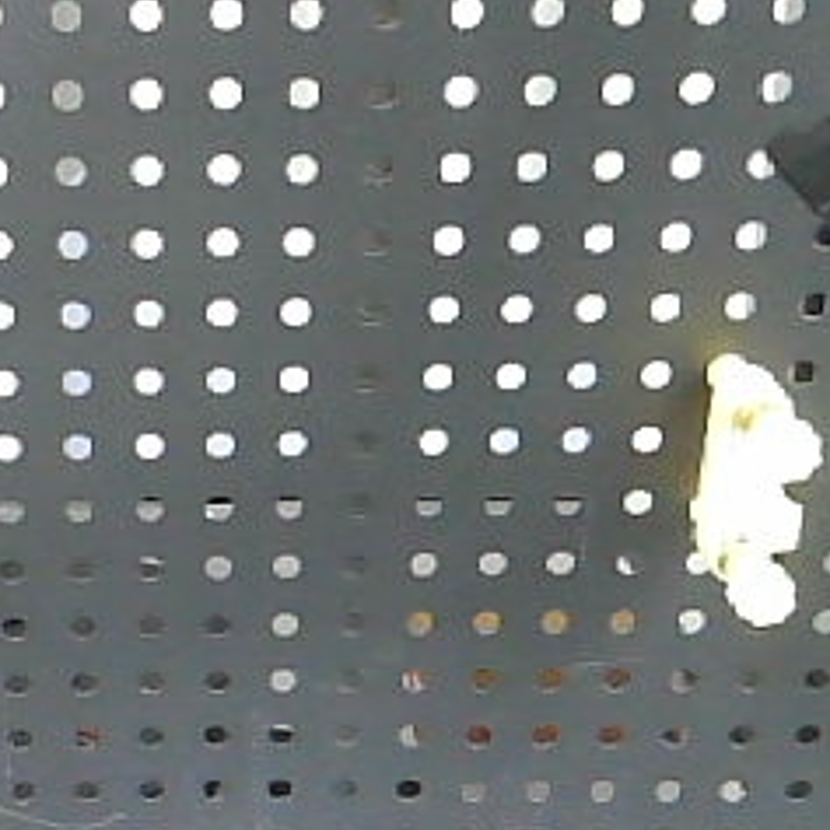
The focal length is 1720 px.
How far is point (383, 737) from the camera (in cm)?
41.6
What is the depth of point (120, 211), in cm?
35.8
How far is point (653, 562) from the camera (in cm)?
39.7
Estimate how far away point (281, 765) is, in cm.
42.0
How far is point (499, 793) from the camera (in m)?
0.42
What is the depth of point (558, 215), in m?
0.36
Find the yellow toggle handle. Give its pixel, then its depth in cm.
(765, 443), 34.4 cm
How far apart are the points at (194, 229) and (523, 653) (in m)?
0.13
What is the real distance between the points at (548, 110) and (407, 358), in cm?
6.0
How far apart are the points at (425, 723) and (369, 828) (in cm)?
3.4
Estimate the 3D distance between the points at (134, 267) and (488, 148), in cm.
7.7
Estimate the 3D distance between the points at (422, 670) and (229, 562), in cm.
5.4
